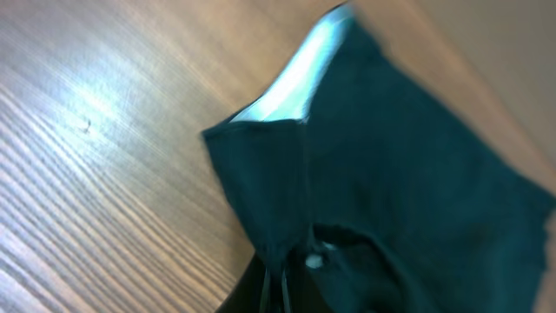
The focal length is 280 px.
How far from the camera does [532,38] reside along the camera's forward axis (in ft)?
1.339

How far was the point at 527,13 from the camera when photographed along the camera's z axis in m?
0.391

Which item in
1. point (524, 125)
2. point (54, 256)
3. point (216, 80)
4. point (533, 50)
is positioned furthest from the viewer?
point (524, 125)

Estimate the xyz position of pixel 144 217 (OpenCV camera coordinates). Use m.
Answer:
(-0.117, 0.053, 0.246)

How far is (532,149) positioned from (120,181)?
0.654m

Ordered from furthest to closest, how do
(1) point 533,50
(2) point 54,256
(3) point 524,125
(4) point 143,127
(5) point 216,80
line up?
(3) point 524,125
(1) point 533,50
(5) point 216,80
(4) point 143,127
(2) point 54,256

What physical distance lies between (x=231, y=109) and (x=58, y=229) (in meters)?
0.182

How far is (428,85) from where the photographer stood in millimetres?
428

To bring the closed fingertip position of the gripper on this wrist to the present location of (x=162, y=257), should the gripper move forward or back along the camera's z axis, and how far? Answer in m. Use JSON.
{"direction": "forward", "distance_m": 0.149}

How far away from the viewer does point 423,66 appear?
433 millimetres

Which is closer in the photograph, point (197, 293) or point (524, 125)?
point (197, 293)

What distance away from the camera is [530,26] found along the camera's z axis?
0.399 m

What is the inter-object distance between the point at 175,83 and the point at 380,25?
1.018 ft

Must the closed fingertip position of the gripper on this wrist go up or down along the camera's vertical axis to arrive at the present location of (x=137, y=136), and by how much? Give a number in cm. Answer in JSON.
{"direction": "up", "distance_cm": 5.3}

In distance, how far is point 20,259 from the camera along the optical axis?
208 mm

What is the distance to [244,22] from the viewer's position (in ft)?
1.066

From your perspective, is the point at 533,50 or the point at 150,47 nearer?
the point at 150,47

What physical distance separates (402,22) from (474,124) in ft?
0.665

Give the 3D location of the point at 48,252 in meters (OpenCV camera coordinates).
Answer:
(-0.178, 0.073, 0.215)

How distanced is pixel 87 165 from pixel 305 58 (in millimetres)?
256

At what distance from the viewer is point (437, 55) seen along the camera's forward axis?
0.452 m

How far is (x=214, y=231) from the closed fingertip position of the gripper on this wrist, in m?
0.185

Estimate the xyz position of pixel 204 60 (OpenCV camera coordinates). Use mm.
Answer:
(-78, -102, 296)

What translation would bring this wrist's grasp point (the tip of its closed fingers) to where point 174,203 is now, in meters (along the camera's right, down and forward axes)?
(-0.094, 0.008, 0.162)

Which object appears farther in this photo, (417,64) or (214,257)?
(417,64)

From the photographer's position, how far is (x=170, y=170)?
262 millimetres

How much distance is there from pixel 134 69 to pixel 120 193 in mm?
117
